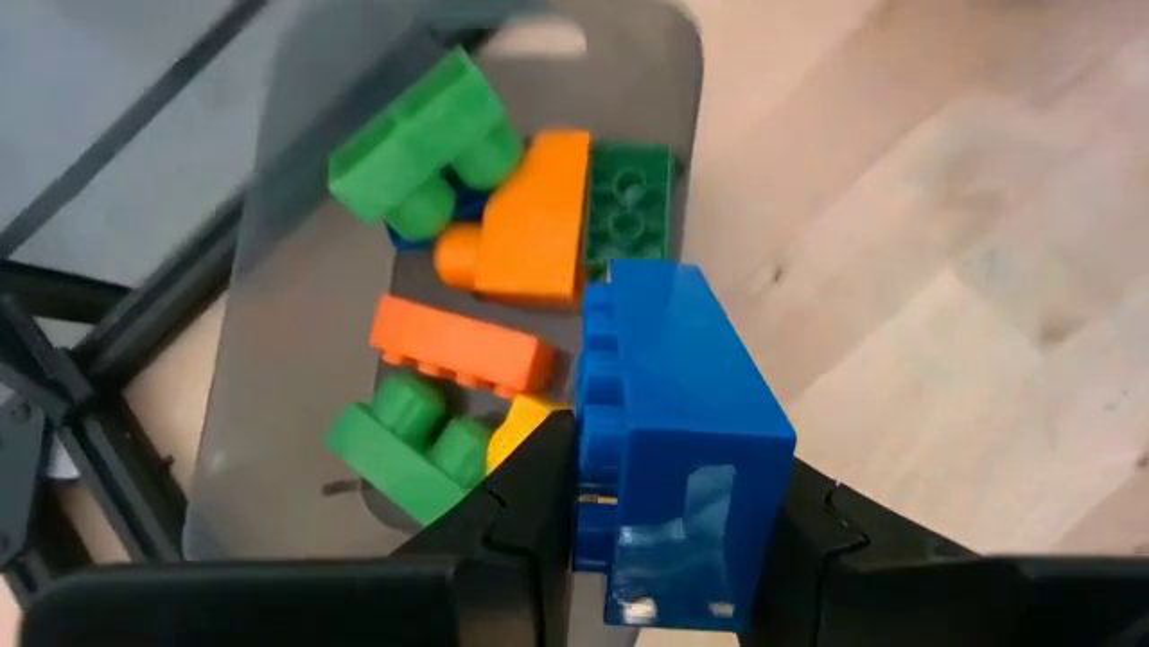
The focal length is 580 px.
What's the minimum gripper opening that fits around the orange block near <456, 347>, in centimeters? 2.2 cm
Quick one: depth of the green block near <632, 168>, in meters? 0.226 m
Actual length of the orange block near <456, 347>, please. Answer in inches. 2.7 in
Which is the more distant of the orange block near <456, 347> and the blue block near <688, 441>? The orange block
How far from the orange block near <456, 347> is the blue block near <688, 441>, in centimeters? 15.5 cm
